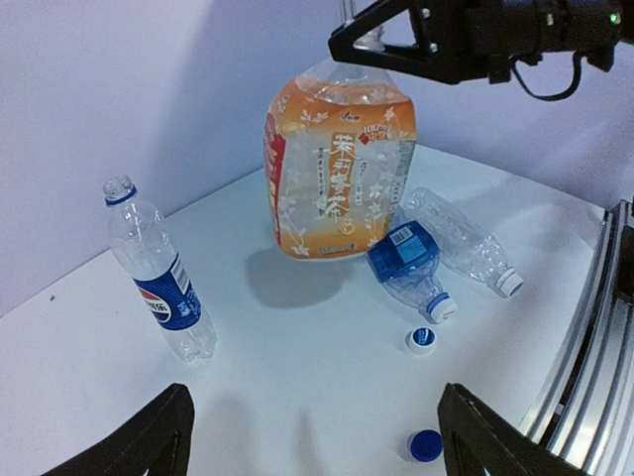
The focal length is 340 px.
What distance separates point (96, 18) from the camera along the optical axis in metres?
0.42

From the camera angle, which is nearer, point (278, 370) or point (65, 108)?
point (278, 370)

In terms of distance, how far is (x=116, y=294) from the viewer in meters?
0.49

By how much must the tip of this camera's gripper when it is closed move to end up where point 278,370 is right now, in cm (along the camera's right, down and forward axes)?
(-4.1, 10.1, 26.2)

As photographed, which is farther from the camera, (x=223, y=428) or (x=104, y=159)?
(x=104, y=159)

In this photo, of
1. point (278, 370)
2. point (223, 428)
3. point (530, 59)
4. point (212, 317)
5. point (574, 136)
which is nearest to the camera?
point (530, 59)

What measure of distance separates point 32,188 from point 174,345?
414mm

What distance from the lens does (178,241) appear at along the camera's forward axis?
23.20 inches

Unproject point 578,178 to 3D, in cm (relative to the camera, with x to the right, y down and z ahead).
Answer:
(55.4, -11.5, 55.5)

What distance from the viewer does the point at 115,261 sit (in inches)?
22.25

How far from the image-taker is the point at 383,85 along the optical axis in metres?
0.22

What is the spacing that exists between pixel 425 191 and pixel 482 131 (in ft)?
0.84

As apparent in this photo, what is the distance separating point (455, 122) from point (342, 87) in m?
0.64

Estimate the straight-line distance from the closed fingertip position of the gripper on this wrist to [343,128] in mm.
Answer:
183

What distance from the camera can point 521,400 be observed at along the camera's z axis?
273mm

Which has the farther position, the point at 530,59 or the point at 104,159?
the point at 104,159

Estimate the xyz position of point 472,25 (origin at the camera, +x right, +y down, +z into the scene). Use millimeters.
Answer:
(87, -115, 149)

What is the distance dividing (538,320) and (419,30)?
0.36 metres

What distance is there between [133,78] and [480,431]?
672mm

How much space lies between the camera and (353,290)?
0.44 metres

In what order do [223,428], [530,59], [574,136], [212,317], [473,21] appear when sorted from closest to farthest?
[473,21]
[530,59]
[223,428]
[212,317]
[574,136]

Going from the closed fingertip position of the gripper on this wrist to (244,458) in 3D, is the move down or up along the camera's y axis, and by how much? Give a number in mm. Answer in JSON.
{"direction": "down", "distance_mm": 165}

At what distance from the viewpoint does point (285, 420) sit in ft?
0.99

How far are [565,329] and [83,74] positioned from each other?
32.37 inches

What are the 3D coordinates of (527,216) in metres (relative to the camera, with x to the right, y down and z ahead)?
(0.374, -0.029, 0.513)

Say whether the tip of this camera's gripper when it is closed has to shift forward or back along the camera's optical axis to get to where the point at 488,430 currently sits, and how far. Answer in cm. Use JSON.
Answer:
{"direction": "back", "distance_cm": 2.9}

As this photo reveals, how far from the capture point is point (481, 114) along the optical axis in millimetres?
674
